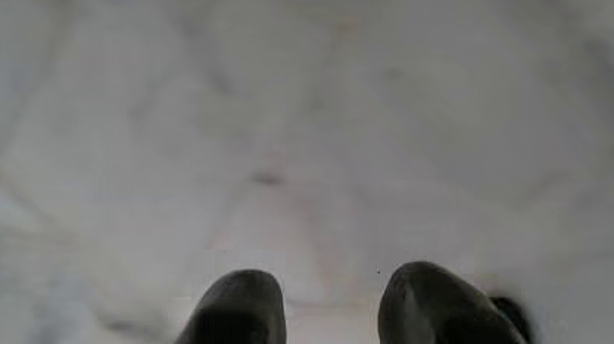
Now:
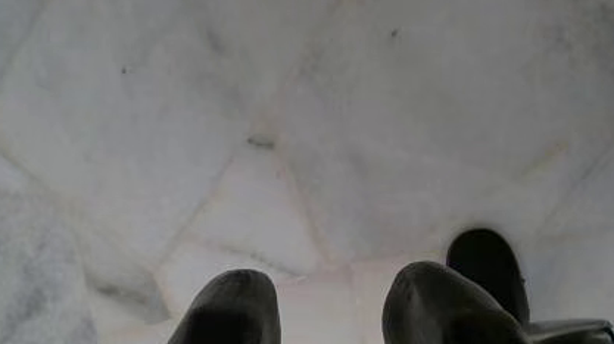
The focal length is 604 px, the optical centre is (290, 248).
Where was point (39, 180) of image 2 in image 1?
[51, 220]
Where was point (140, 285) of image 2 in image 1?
[151, 321]
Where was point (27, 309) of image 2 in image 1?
out of view
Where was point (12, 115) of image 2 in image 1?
[25, 158]
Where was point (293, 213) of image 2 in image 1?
[300, 247]
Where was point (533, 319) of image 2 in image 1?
out of view
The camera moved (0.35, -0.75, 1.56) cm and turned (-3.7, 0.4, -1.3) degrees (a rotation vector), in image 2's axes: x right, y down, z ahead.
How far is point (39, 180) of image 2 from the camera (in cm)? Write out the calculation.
Match in image 1: (51, 220)
Lens distortion: small
Corrected for the turn = (51, 220) rotated by (3.7, -0.4, 1.3) degrees = (46, 175)
Shift in x = 46 - 39 = 7 px, too small to triangulate
Depth by eye ≈ 75.9 cm
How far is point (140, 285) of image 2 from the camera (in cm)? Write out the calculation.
Match in image 1: (151, 321)
Lens distortion: small
Corrected for the turn = (151, 321) rotated by (3.7, -0.4, 1.3) degrees = (146, 279)
Shift in x = 146 - 140 = 6 px, too small to triangulate
Depth by eye ≈ 72.9 cm
